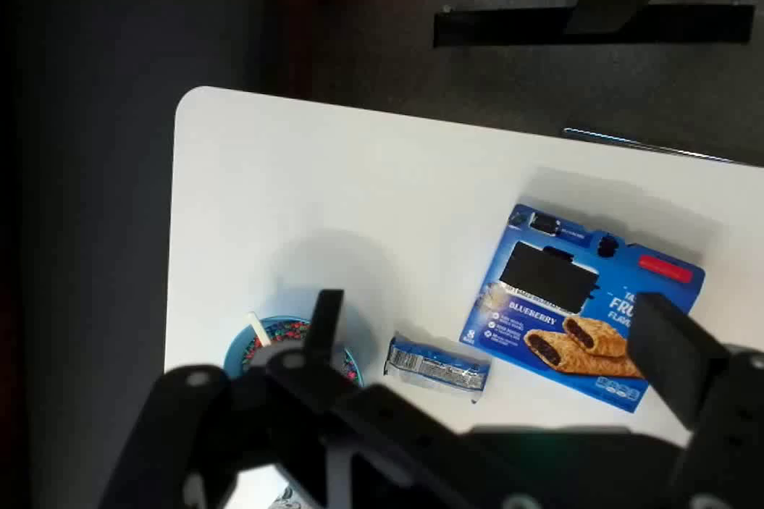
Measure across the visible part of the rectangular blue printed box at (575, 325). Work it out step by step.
Real span ≈ 16.5 cm
Edges: (553, 379), (612, 235)
Apparent span = √((612 - 553)² + (379 - 235)²) = 156 px
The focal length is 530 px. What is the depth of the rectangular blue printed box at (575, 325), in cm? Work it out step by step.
Depth = focal length × real span / apparent span = 530 × 16.5 / 156 = 56.1 cm
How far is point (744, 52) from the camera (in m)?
1.145
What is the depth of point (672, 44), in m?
1.174
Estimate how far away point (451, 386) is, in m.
0.616
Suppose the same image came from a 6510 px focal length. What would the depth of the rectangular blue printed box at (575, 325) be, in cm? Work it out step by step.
Depth = focal length × real span / apparent span = 6510 × 16.5 / 156 = 688.6 cm
